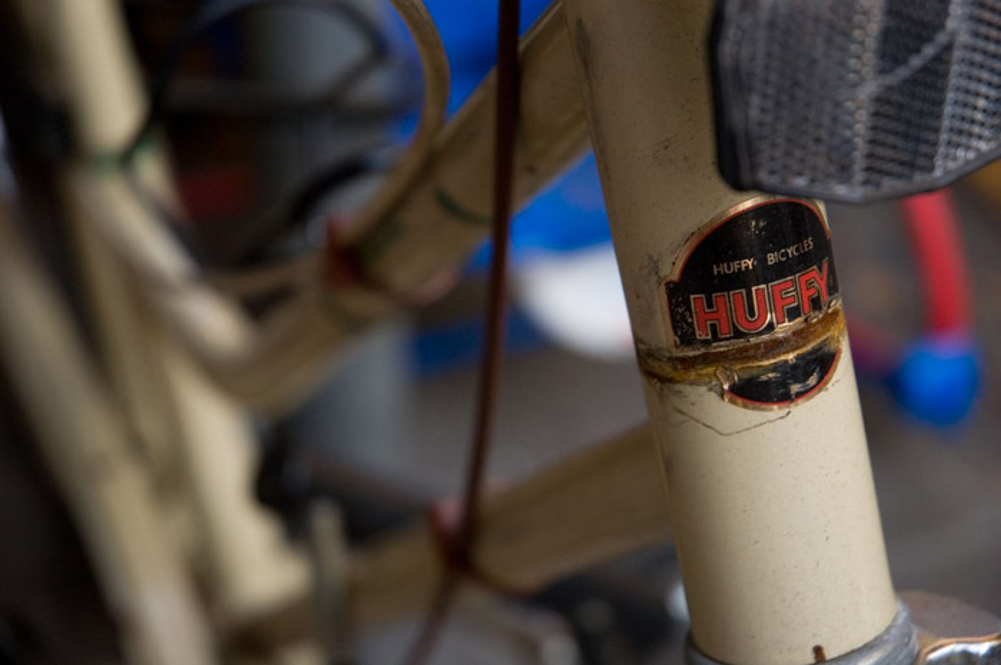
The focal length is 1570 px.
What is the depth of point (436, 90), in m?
0.298
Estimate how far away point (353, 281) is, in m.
0.363
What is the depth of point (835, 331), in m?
0.269
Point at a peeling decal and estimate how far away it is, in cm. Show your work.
Location: (757, 296)
Endpoints: (757, 199), (757, 406)
Size in pixels = 406 - 199 = 207 px
Physical size ≈ 3.5 cm
Depth = focal length × physical size / size in pixels = 1570 × 3.5 / 207 = 26.5 cm
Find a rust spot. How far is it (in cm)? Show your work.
Location: (744, 351)
Endpoints: (645, 375), (844, 326)
Size in pixels = √((844 - 645)² + (375 - 326)²) = 205 px
Physical size ≈ 3.5 cm
Depth = focal length × physical size / size in pixels = 1570 × 3.5 / 205 = 26.8 cm
